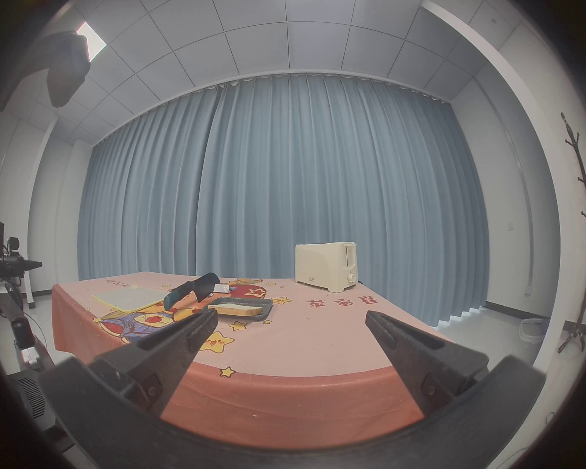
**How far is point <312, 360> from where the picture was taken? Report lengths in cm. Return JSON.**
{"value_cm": 18.3}

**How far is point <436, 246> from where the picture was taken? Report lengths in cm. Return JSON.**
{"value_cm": 114.2}

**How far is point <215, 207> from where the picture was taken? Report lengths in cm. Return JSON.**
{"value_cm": 125.9}

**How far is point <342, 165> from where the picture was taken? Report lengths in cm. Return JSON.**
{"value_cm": 123.5}

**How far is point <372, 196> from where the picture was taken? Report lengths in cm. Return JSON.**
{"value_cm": 121.3}

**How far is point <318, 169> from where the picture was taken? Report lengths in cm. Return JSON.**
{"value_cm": 123.6}

